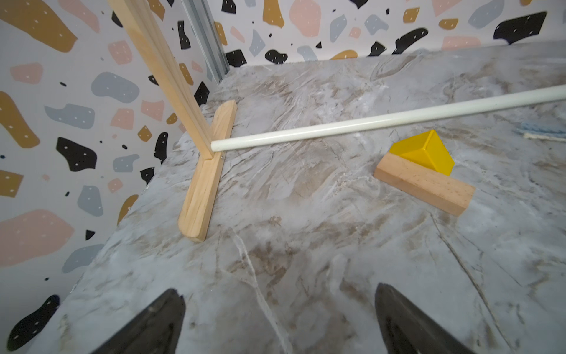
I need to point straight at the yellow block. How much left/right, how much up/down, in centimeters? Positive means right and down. (13, -3)
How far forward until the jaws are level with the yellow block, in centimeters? 11
